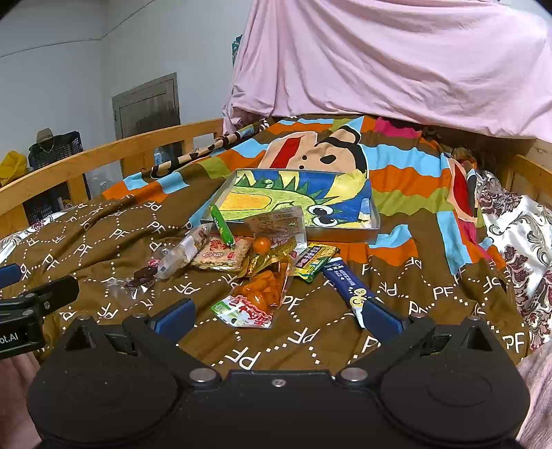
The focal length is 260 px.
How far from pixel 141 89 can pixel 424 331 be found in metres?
2.162

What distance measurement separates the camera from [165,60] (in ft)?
4.373

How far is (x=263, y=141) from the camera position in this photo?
79.3 centimetres

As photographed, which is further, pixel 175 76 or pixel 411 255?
pixel 175 76

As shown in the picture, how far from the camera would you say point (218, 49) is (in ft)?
3.801

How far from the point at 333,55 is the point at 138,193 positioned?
84.6 centimetres

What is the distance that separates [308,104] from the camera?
0.892m

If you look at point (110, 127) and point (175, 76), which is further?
point (110, 127)

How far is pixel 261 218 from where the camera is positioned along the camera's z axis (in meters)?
0.428

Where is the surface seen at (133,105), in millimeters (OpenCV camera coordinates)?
(-1174, -1059, 1631)

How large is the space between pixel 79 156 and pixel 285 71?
0.864 m

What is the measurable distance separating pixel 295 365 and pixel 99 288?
0.295 m

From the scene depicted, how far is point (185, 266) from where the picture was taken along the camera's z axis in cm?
37.2

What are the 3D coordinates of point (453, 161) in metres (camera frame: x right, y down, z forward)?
(0.509, -0.222, 0.606)

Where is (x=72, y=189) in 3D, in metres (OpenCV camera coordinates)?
(-0.522, -0.121, 0.487)

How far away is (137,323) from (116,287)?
30.7 cm

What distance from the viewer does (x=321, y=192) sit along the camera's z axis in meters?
0.627

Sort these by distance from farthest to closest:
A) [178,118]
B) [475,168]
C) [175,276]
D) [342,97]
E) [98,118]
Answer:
[98,118] > [178,118] > [342,97] > [475,168] > [175,276]

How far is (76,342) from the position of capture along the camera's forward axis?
62 millimetres

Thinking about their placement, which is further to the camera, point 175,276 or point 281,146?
point 281,146

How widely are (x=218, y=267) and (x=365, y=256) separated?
238 millimetres

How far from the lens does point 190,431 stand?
36 mm

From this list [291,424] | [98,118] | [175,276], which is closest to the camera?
[291,424]
